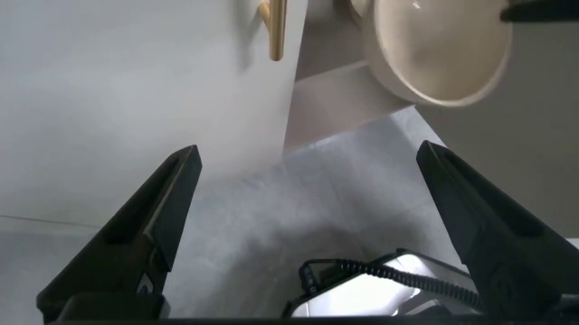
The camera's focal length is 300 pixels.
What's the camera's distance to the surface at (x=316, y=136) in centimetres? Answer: around 68.6 cm
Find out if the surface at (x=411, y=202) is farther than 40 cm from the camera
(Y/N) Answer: Y
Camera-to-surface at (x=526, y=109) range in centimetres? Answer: around 51.0 cm
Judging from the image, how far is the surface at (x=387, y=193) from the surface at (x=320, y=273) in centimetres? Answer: around 36.8 cm
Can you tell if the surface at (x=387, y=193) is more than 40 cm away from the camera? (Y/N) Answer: Y
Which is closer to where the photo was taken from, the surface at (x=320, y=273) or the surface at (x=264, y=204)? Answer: the surface at (x=320, y=273)
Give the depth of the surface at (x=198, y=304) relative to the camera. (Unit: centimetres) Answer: around 68.8 cm
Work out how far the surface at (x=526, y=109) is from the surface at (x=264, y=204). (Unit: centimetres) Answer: around 57.5 cm
